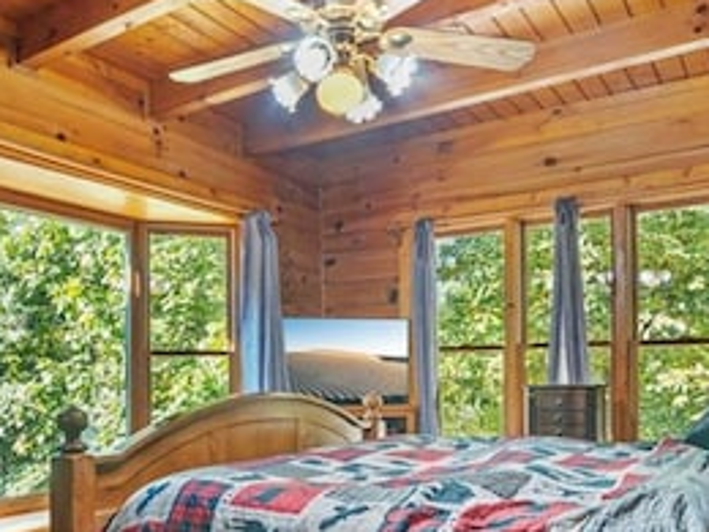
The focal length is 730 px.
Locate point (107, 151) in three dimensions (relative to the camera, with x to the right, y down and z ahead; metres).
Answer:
(-1.33, -0.60, 3.87)

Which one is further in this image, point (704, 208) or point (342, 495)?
point (704, 208)

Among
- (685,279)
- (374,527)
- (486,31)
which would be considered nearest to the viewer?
(374,527)

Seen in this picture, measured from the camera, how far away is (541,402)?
14.3 feet

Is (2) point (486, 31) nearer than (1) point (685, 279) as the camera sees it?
Yes

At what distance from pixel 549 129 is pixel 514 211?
541mm

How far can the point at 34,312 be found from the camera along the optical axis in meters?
3.72

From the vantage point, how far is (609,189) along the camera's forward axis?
4.69m

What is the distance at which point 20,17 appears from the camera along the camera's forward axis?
11.0 feet

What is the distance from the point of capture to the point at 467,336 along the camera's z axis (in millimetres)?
5078

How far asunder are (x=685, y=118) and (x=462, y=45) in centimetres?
228

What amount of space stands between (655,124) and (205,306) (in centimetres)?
291

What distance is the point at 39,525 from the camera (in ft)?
10.9

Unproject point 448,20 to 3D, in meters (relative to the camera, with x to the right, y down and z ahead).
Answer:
(0.38, -1.04, 3.40)

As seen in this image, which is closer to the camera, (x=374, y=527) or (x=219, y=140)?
(x=374, y=527)

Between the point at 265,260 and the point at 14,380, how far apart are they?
5.76 feet

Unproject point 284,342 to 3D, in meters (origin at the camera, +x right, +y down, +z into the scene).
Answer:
(-0.47, 0.51, 4.67)

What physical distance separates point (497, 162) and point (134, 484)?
350 centimetres

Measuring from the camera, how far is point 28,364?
3.63m

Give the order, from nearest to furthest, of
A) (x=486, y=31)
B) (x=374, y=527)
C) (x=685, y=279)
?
(x=374, y=527)
(x=486, y=31)
(x=685, y=279)

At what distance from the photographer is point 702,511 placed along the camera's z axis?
4.65ft

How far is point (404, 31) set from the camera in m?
2.70

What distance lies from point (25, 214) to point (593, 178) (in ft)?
10.9
